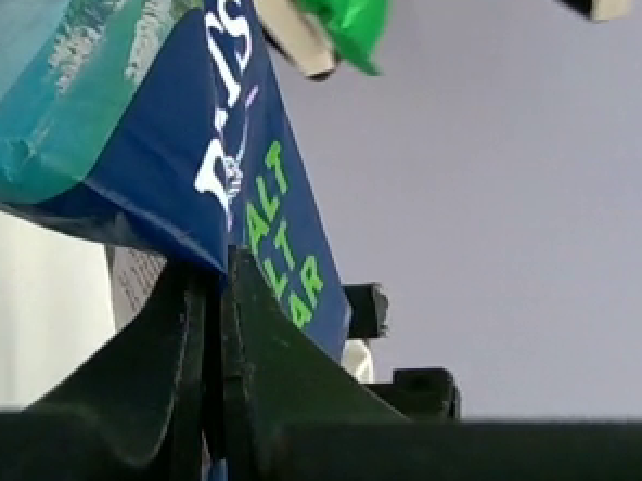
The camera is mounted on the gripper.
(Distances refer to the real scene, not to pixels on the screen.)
Prompt: Tell me the distance between point [189, 287] and point [380, 460].
Response: around 8.9 cm

Prompt: Given point [189, 287] and point [380, 460], return the one farther from the camera.
Response: point [189, 287]

Prompt: Distance to point [11, 289] exceeds distance to point [250, 404] by how much?
Response: around 49.8 cm

Prompt: Depth to point [211, 313], please.
Response: around 11.4 cm

Prompt: Please report the distance between the lens and point [163, 332].
Response: around 10.3 cm

Prompt: Compute the depth of point [638, 269] in camera coordinates.
Response: around 72.3 cm

